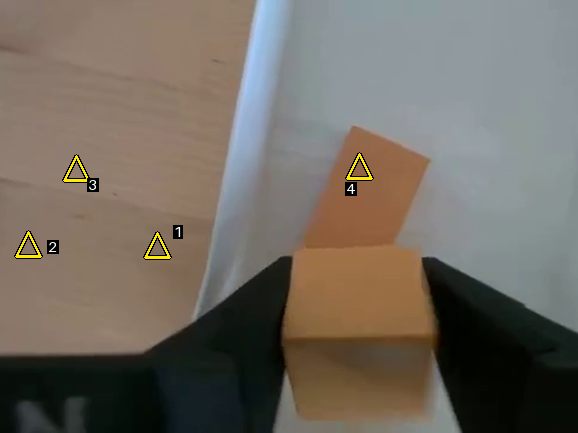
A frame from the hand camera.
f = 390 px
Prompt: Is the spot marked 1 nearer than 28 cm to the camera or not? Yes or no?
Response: yes

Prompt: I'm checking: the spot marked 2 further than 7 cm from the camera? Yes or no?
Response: yes

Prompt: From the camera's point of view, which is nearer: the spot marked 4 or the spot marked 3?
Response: spot marked 4

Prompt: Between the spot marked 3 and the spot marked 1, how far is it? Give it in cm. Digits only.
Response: 4.5

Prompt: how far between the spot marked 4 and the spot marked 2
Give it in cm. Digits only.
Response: 13.5

